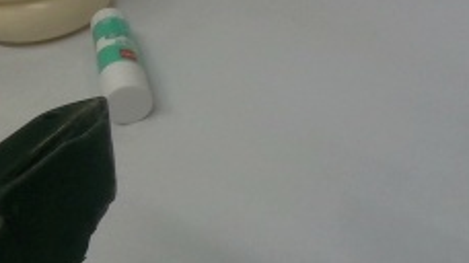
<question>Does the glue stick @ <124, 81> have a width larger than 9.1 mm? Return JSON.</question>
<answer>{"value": true}</answer>
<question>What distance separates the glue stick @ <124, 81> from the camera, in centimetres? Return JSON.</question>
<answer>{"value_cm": 24}</answer>
